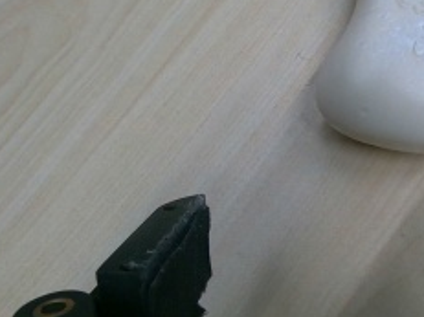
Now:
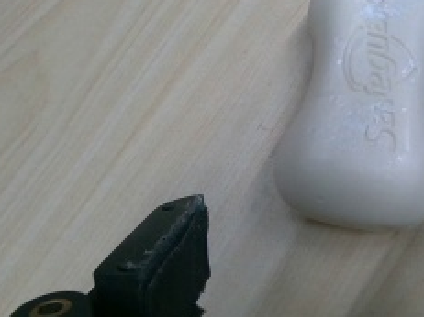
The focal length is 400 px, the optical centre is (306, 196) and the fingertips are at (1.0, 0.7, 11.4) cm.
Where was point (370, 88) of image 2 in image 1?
[419, 8]
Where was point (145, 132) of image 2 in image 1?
[184, 55]
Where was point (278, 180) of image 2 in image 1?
[320, 97]
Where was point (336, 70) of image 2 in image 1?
out of view
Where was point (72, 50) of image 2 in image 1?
out of view
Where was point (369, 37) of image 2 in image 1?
out of view
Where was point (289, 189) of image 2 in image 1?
[333, 102]
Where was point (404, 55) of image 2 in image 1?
out of view
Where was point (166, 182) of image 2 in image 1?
[204, 102]
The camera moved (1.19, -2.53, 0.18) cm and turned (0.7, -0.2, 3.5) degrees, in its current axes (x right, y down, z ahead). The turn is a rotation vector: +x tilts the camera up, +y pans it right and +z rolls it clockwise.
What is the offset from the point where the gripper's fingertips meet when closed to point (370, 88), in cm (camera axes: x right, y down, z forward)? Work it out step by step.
Match in image 1: (419, 8)
Lens distortion: small
With the camera's turn undone = (419, 8) rotated by (-0.7, 0.2, -3.5) degrees = (408, 7)
Shift in y = 7 − 88 = -81 px
Pixels from centre = 7 − 196 = -189 px
Depth = (focal length × move down − pixels from centre × move ahead) / shift = (400 × (-2.53) − (-189) × 0.18) / (-81) = (-1012 − (-34.02)) / (-81) = -977.98 / (-81) = 12.1 cm
Right of the camera = (x − centre x) × depth / focal length = (370 − 306) × 12.1 / 400 = 1.9 cm
Down from the camera = (y − centre y) × depth / focal length = (88 − 196) × 12.1 / 400 = -3.3 cm
Offset = (right, down, depth) − fingertips = (1.9, -3.3, 12.1) − (1.0, 0.7, 11.4) = (0.9, -4.0, 0.7) cm
Between the fingers? no
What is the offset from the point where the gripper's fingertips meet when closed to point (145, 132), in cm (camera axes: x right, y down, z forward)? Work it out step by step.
Match in image 1: (184, 55)
Lens distortion: small
With the camera's turn undone = (184, 55) rotated by (-0.7, 0.2, -3.5) degrees = (178, 68)
Shift in y = 68 − 132 = -64 px
Pixels from centre = 68 − 196 = -128 px
Depth = (focal length × move down − pixels from centre × move ahead) / shift = (400 × (-2.53) − (-128) × 0.18) / (-64) = (-1012 − (-23.04)) / (-64) = -988.96 / (-64) = 15.5 cm
Right of the camera = (x − centre x) × depth / focal length = (145 − 306) × 15.5 / 400 = -6.2 cm
Down from the camera = (y − centre y) × depth / focal length = (132 − 196) × 15.5 / 400 = -2.5 cm
Offset = (right, down, depth) − fingertips = (-6.2, -2.5, 15.5) − (1.0, 0.7, 11.4) = (-7.2, -3.2, 4.1) cm
Between the fingers? no
